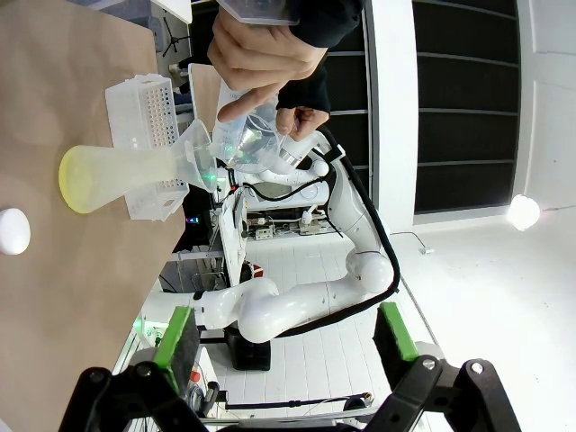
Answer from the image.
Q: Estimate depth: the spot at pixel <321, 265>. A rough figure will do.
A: 4.4 m
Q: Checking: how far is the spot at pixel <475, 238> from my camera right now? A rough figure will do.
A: 4.6 m
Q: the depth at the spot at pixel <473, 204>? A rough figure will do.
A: 5.1 m
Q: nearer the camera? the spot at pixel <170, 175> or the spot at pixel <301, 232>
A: the spot at pixel <170, 175>
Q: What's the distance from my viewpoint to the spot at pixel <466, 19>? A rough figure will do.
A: 3.8 m
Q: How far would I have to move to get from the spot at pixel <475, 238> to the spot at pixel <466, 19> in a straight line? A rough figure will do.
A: 3.5 m
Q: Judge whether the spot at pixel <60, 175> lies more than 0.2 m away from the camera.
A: yes
